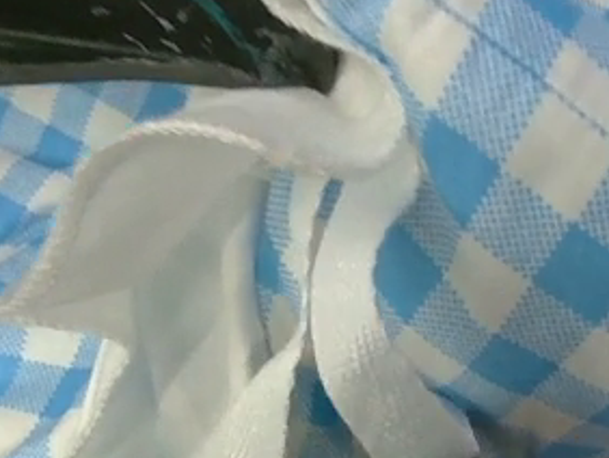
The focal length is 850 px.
Query: Any idea how far the surface at (193, 37) is from the surface at (128, 322)?
Result: ~0.040 m.
Query: Which is nearer to us in this shot, the surface at (193, 37) or the surface at (39, 368)?
Result: The surface at (193, 37).
Query: Is the surface at (106, 297) less than 0.08 m away from where the picture was taken? (Y/N)
Result: N.
Query: How far does the surface at (350, 186) lie from the point of view of this shot?
Result: ~0.107 m.
Query: The surface at (122, 437) is how far from the camera?
Result: ~0.131 m.
Query: Checking: how far is the surface at (128, 322) from my camera right now?
Result: ~0.124 m.
